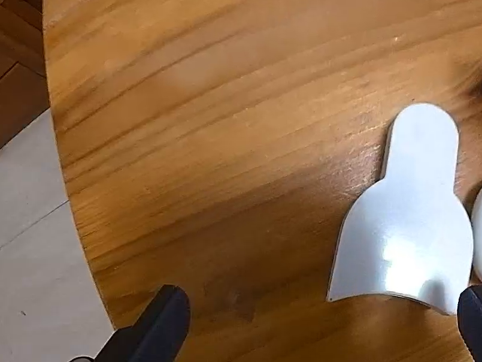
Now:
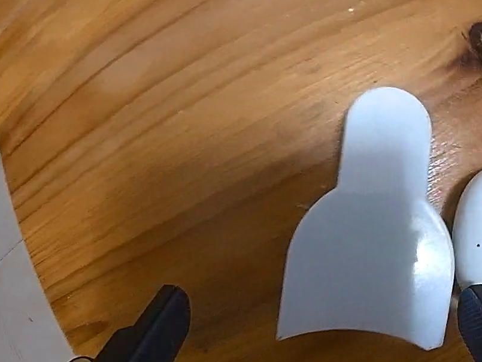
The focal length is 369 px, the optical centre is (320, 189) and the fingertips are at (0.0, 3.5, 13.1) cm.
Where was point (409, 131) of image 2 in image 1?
[442, 138]
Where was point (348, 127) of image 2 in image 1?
[393, 133]
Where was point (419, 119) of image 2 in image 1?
[450, 129]
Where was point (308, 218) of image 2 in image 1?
[357, 203]
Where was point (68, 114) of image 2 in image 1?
[133, 100]
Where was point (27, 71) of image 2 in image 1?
[90, 57]
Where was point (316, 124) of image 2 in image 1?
[364, 130]
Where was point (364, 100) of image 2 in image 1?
[406, 112]
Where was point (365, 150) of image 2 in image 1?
[406, 151]
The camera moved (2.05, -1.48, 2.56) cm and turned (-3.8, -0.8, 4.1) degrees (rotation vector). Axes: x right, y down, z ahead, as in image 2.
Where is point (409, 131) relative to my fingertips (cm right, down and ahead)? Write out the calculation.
Same point in image 1: (442, 138)
Lens distortion: too large to triangulate
Estimated depth ≈ 11.2 cm
Right of the camera = (x - centre x) · depth / focal length = (409 - 320) · 11.2 / 369 = 2.7 cm
Down from the camera = (y - centre y) · depth / focal length = (131 - 189) · 11.2 / 369 = -1.8 cm
From the fingertips = (right, down, depth) - fingertips = (2.7, -1.8, 11.2) - (0.0, 3.5, 13.1) = (2.7, -5.3, -1.9) cm
If I closed now, would that point be between the fingertips? no
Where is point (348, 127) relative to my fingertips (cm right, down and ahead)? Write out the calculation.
Same point in image 1: (393, 133)
Lens distortion: small
With the camera's turn undone = (393, 133) rotated by (3.8, 0.8, -4.1) degrees = (394, 102)
Shift in x = 394 - 348 = 46 px
Pixels from centre = 394 - 320 = 74 px
Depth = (focal length · move right - pixels from centre · move ahead) / shift = (369 · 2.05 - 74 · 2.56) / 46 = (756.45 - 189.44) / 46 = 567.01 / 46 = 12.3 cm
Right of the camera = (x - centre x) · depth / focal length = (348 - 320) · 12.3 / 369 = 0.9 cm
Down from the camera = (y - centre y) · depth / focal length = (127 - 189) · 12.3 / 369 = -2.1 cm
From the fingertips = (right, down, depth) - fingertips = (0.9, -2.1, 12.3) - (0.0, 3.5, 13.1) = (0.9, -5.6, -0.8) cm
If I closed now, would that point be between the fingertips? no
